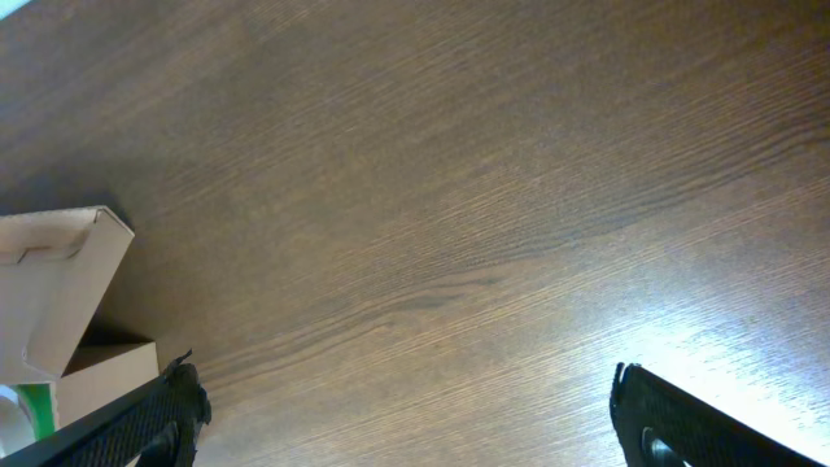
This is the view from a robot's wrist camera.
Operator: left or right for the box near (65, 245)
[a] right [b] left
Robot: [b]
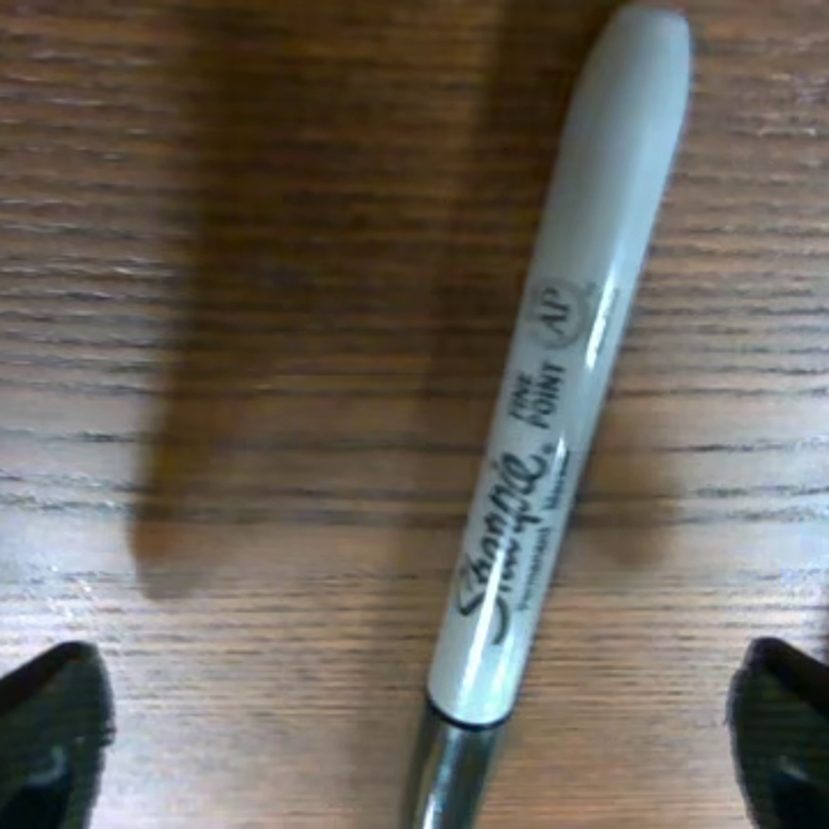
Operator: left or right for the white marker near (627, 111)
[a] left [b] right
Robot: [b]
